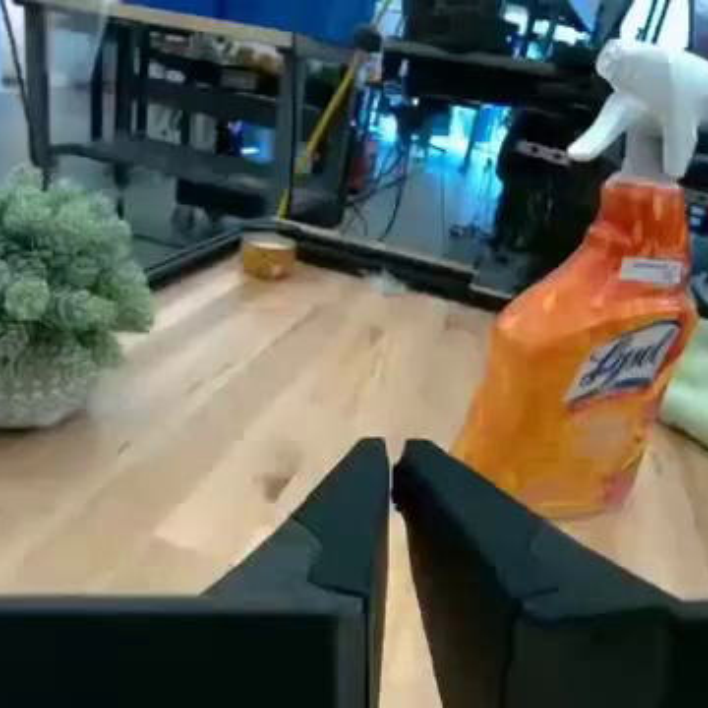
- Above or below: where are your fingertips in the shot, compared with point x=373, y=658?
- above
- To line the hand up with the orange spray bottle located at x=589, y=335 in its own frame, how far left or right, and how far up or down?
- 11.4 cm to the right, 4.3 cm down
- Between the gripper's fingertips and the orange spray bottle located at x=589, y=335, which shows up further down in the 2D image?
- the gripper's fingertips
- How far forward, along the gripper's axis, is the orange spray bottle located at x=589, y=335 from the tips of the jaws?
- approximately 21.4 cm
